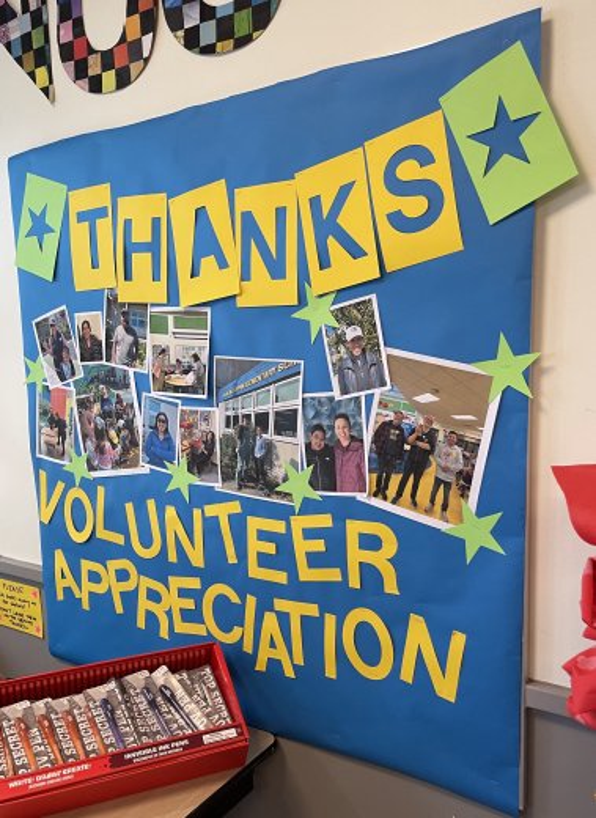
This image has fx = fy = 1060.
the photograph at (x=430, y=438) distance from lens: 1910 mm
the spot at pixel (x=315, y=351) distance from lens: 2017 mm
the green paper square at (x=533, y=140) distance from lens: 1753 mm
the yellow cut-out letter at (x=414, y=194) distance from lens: 1865 mm
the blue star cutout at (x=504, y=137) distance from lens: 1776 mm
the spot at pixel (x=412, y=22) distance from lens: 1858 mm
